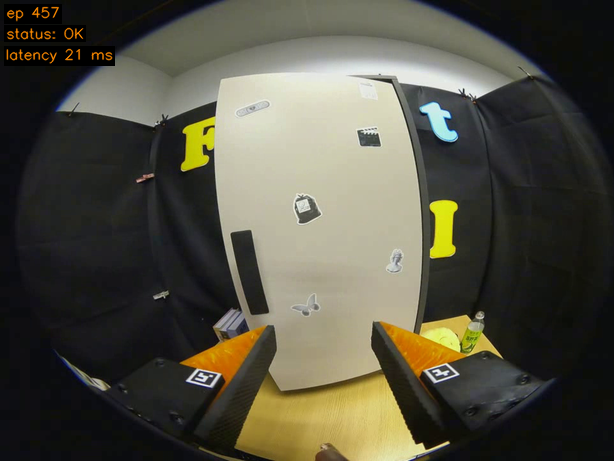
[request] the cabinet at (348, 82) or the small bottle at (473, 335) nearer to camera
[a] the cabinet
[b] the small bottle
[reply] [a]
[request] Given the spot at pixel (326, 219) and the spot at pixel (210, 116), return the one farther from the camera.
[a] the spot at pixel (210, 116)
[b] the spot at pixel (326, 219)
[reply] [a]
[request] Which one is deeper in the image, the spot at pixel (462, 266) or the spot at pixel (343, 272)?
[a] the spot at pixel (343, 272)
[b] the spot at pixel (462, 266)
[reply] [b]
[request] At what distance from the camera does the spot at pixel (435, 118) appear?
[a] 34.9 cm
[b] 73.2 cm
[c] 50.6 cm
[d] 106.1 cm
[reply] [b]
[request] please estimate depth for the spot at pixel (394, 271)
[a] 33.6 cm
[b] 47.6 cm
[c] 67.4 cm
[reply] [a]
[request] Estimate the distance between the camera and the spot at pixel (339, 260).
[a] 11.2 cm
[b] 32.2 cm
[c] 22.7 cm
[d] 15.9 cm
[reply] [b]
